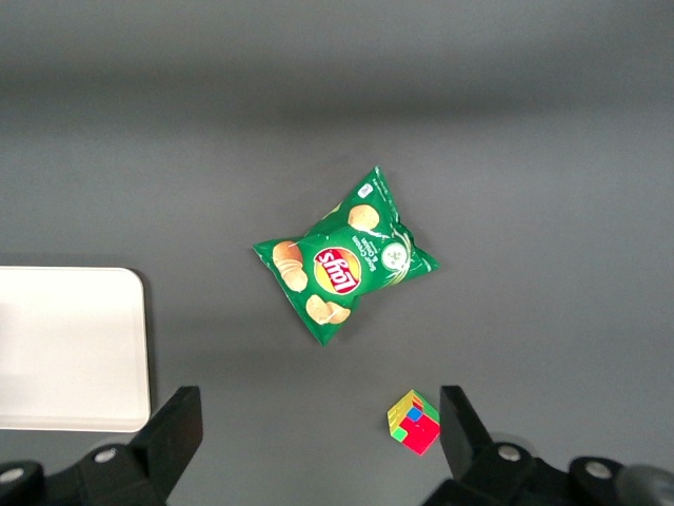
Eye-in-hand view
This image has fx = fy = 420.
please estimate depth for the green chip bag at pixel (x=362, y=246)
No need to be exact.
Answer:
19 inches
